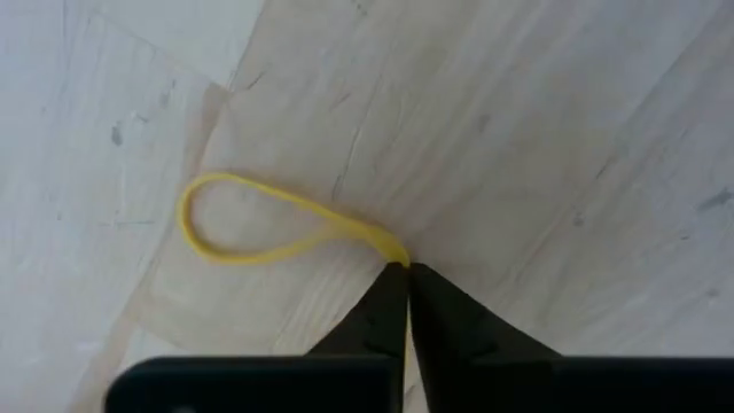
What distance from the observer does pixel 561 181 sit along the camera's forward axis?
96 millimetres

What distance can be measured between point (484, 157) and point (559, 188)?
21 millimetres

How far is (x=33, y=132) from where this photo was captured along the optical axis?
0.371ft

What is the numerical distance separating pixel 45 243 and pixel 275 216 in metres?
0.084

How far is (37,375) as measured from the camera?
0.474 ft

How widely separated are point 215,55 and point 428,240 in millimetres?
77

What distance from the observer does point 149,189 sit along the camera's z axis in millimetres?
113

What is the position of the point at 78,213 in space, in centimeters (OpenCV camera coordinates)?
(-9.5, 0.1, 11.9)

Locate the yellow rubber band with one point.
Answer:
[258, 224]

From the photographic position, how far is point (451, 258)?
106 mm

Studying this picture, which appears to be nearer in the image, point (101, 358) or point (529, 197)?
point (529, 197)

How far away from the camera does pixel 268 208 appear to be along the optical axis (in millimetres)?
109

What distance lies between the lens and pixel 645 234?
9.7 centimetres

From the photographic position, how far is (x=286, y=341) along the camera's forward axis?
0.123 meters

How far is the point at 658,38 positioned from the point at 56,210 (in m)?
0.177

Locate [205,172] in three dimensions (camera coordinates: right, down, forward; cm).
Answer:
(-4.8, -1.1, 10.9)

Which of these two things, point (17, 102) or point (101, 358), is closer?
point (17, 102)

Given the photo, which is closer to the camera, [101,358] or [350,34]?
[350,34]
